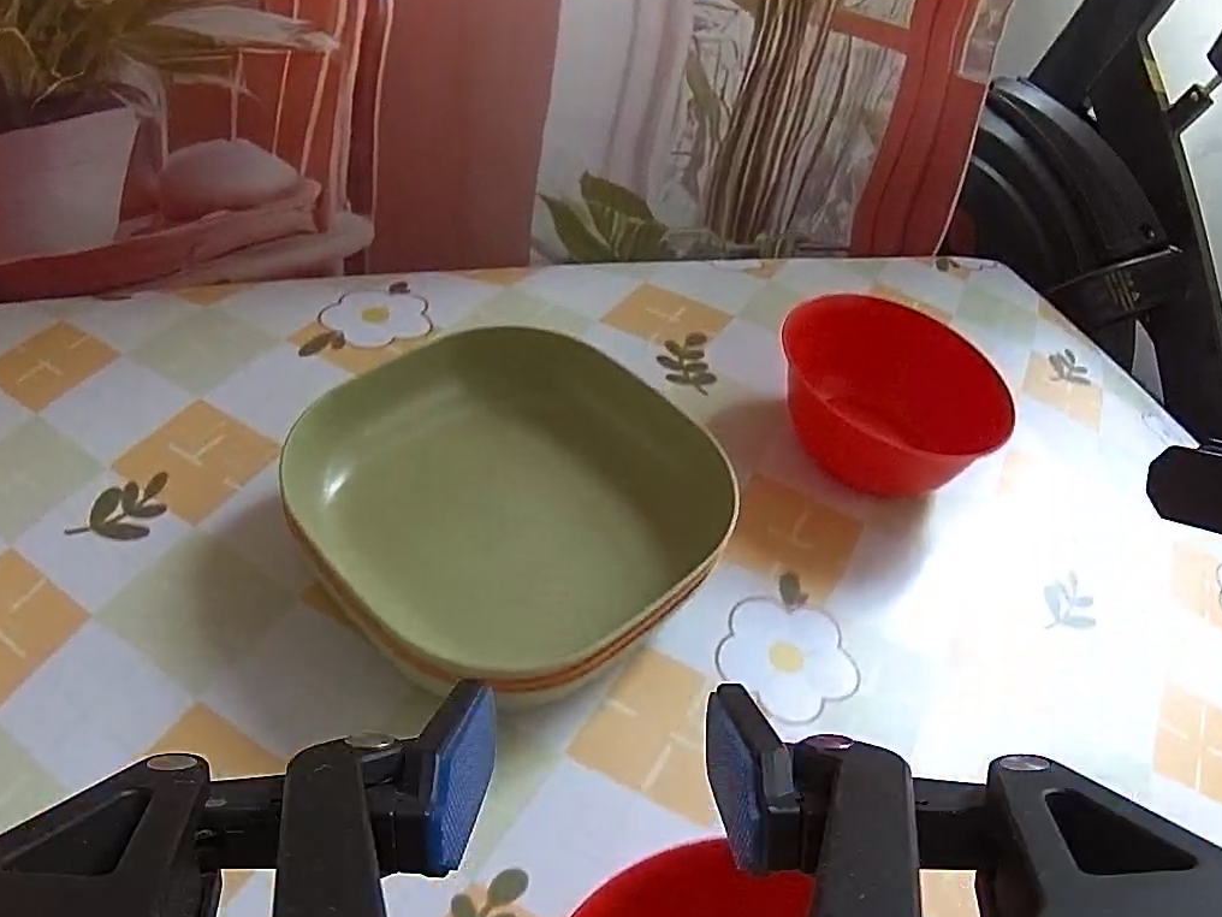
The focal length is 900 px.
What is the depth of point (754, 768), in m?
0.106
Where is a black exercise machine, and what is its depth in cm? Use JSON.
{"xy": [1077, 194], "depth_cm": 72.4}
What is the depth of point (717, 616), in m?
0.354
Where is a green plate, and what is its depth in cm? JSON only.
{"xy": [502, 492], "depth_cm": 36.1}
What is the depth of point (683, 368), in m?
0.458
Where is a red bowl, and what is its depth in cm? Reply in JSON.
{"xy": [889, 400], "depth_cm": 45.8}
